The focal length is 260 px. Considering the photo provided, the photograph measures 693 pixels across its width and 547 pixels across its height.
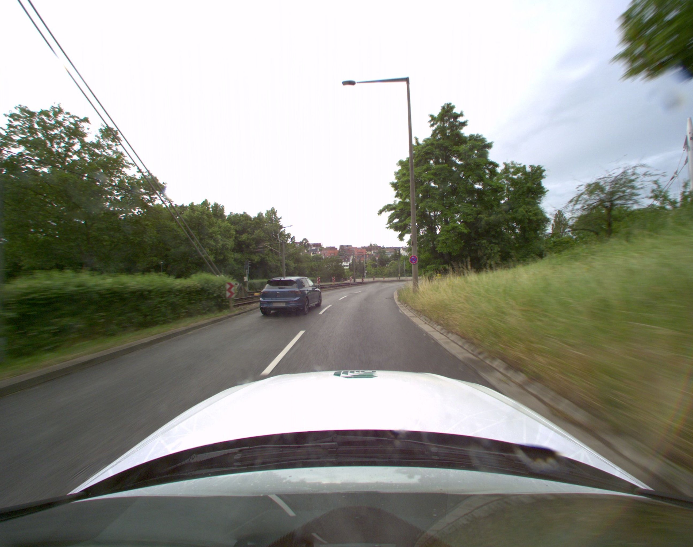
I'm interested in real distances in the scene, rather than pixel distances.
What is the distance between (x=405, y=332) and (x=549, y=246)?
21.9 metres

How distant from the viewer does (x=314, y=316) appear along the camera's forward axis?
9.33m

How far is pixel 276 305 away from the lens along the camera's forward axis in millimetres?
8700

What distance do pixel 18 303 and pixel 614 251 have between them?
690 inches

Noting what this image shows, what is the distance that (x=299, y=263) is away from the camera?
61.0 meters

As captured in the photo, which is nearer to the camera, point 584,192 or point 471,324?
point 471,324

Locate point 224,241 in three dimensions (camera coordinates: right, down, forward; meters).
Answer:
(-17.88, -4.18, 36.56)

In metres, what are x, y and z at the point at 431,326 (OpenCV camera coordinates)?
(2.13, 1.42, 6.86)

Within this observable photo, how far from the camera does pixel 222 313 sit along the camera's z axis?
975 cm

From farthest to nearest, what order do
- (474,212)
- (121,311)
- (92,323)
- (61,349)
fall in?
(474,212) → (121,311) → (92,323) → (61,349)

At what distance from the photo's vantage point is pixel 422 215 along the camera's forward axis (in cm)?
2434

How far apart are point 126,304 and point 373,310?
26.1 ft

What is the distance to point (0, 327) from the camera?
15.1ft

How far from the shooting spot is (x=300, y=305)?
909cm

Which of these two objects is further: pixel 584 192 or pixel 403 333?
pixel 584 192

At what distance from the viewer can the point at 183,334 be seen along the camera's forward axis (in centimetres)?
666

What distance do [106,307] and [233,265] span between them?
38480 mm

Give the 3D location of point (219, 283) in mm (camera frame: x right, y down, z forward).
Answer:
(-5396, 482, 10635)

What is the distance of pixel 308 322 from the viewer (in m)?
8.08

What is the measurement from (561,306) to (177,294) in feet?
33.8

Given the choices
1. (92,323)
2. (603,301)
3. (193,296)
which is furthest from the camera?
(193,296)

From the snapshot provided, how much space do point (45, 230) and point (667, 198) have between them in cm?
4877

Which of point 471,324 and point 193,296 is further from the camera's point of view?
point 193,296
